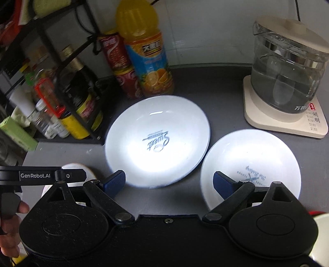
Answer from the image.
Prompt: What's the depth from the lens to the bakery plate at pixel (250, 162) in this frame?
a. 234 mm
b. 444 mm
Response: a

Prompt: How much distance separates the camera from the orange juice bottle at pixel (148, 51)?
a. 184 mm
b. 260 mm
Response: b

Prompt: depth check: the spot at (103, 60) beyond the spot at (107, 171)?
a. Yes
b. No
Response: a

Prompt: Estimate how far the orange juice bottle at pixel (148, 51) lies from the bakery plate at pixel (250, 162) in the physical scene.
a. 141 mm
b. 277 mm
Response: b

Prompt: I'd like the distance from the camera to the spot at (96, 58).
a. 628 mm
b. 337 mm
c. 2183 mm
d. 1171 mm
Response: b

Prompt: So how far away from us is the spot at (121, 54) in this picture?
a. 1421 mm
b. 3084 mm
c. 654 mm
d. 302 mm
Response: d

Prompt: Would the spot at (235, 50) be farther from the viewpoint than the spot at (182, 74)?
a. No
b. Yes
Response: a

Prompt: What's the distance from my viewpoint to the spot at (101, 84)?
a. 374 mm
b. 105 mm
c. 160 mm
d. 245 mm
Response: a

